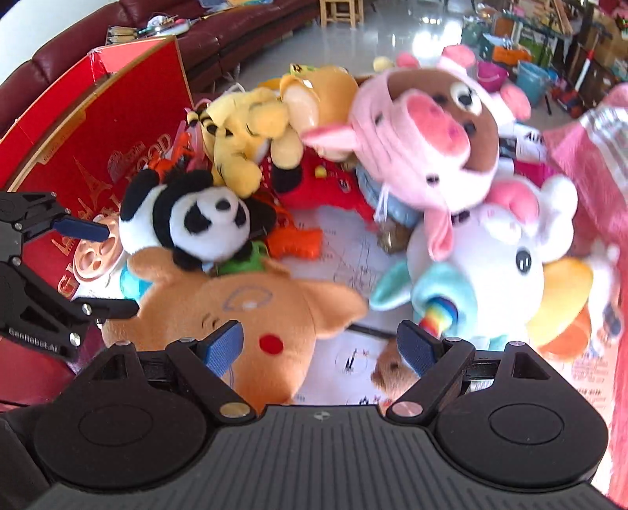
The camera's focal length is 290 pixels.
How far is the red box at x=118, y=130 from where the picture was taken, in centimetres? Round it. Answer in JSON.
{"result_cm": 34}

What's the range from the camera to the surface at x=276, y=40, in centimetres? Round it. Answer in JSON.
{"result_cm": 190}

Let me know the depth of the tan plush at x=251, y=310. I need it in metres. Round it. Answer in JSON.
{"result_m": 0.21}

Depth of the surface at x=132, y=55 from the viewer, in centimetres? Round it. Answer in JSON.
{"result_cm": 38}

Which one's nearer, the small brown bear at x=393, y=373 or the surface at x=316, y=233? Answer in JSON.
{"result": "small brown bear at x=393, y=373"}

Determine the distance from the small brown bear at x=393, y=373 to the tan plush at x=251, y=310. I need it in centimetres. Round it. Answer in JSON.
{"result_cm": 12}

